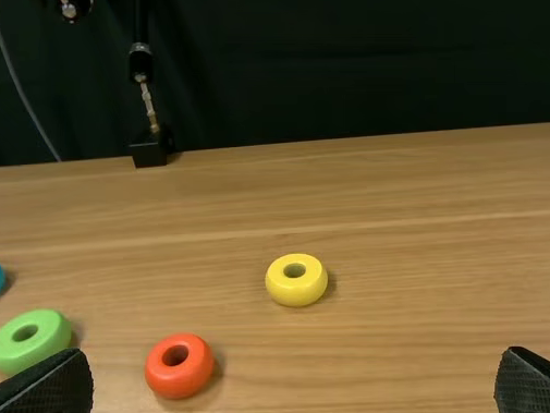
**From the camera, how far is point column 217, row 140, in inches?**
29.1 inches

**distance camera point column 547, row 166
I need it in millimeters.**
470 millimeters

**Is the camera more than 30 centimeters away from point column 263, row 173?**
yes

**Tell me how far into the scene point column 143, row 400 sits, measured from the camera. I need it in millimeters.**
270 millimeters

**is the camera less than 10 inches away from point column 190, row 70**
no

